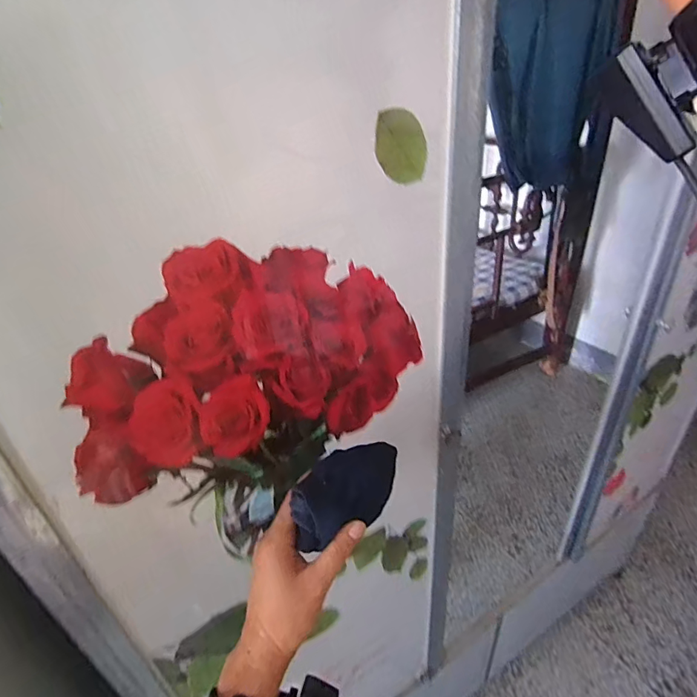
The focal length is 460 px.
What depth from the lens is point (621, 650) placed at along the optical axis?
1.399 meters

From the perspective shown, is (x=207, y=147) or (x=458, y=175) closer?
(x=458, y=175)

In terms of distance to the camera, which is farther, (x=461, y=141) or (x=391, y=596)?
(x=391, y=596)

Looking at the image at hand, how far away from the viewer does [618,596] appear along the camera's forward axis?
4.933 ft

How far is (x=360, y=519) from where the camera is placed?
365mm

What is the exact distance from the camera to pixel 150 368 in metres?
0.337

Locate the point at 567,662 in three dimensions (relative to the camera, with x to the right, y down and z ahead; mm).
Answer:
(649, 931, 1372)

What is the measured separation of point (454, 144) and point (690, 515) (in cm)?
198.6

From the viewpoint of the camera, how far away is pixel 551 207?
1958 mm

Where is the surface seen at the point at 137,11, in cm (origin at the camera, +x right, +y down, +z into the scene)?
(-17.4, -27.6, 37.9)

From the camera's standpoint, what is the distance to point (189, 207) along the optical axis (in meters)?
0.492

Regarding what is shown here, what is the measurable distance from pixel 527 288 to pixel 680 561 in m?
1.187

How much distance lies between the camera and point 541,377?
2.516 m

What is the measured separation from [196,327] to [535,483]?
1885 millimetres

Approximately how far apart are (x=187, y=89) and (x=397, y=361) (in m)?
0.332

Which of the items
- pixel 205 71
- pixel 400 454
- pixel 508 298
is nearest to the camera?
pixel 205 71

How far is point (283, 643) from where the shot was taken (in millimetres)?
346

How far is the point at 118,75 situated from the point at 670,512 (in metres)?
2.144

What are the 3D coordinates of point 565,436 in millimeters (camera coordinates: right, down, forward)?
(996, 404, 2123)

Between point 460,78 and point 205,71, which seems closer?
point 460,78

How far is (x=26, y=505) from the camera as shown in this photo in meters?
0.333

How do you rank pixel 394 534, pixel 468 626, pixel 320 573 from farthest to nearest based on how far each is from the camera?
1. pixel 468 626
2. pixel 394 534
3. pixel 320 573

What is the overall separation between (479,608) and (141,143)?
166.6 centimetres
